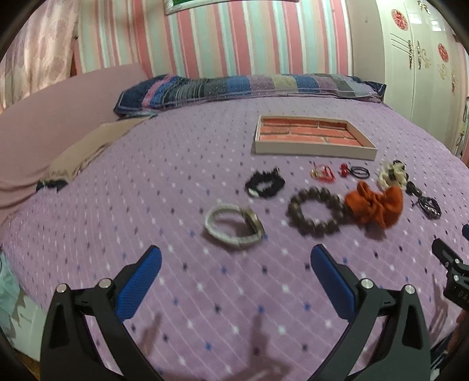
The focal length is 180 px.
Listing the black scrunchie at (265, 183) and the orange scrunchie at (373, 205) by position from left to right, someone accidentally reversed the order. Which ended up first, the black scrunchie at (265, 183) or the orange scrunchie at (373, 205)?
the orange scrunchie

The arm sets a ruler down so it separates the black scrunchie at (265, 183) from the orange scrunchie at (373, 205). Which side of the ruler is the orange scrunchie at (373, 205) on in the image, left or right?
right

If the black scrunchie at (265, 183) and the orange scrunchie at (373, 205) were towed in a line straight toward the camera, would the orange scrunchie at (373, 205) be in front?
yes

